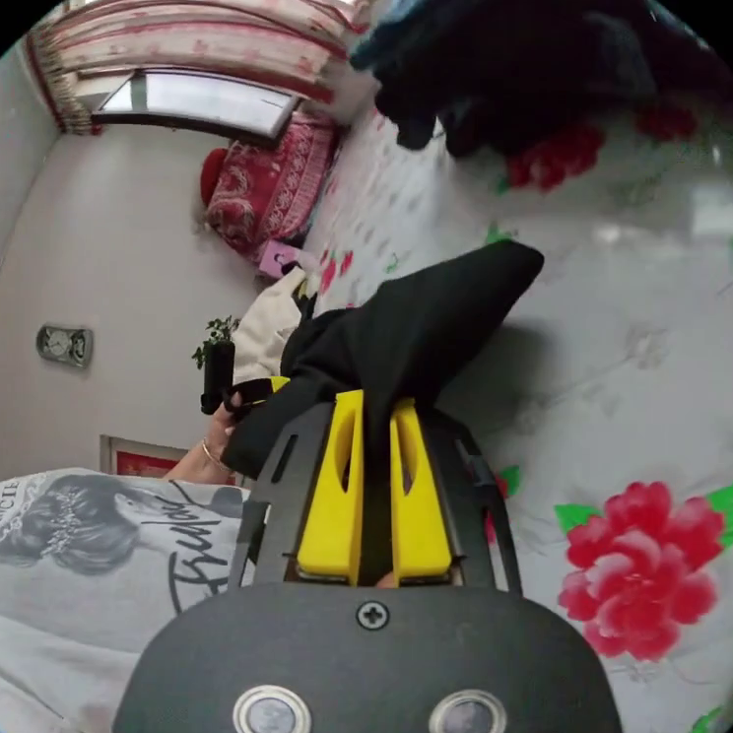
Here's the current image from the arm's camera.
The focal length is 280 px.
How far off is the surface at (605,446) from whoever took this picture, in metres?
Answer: 0.140 m
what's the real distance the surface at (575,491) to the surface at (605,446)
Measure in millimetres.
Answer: 37 mm
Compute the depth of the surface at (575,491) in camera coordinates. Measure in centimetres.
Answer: 14.8 cm
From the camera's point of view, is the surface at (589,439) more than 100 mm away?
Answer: yes
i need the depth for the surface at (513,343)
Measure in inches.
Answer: 9.1 in
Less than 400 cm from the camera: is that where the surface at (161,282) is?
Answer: yes
